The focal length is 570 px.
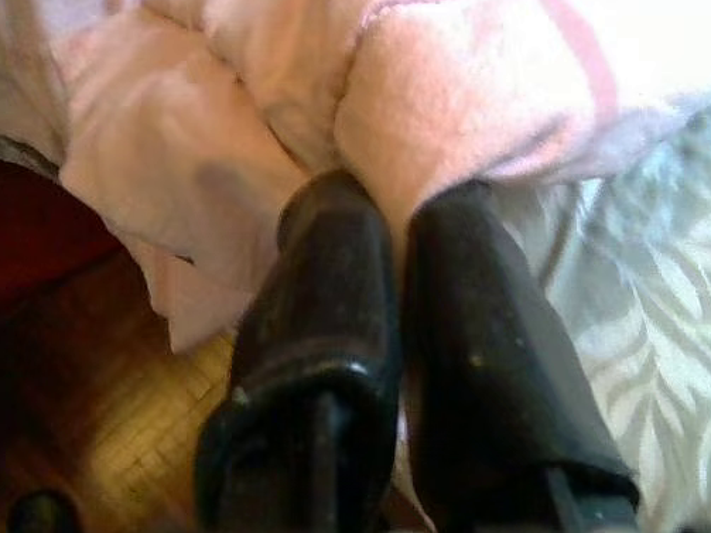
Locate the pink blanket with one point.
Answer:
(508, 53)

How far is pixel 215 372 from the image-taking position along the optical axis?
0.722 meters

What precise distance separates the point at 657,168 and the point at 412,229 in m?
0.313

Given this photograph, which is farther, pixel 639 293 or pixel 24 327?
pixel 24 327

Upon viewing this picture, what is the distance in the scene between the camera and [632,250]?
1.024 ft

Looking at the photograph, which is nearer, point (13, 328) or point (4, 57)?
point (4, 57)

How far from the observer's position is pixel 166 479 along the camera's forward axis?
2.248 ft

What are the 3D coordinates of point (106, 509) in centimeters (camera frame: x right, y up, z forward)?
(-29.4, -28.7, 67.9)

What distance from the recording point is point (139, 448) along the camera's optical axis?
2.299ft

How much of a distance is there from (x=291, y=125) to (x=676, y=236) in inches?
11.33

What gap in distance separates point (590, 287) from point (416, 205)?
0.267 m

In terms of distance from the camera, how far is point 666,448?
0.942 feet

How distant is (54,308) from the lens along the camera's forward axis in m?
0.791

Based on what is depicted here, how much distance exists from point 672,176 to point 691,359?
10.5cm

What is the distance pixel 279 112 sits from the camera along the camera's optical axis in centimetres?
10.2

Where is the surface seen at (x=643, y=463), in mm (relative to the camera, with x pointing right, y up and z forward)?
(145, -99, 285)

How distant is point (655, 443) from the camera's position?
28.8cm

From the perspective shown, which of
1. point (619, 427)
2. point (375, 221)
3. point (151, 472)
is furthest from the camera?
point (151, 472)
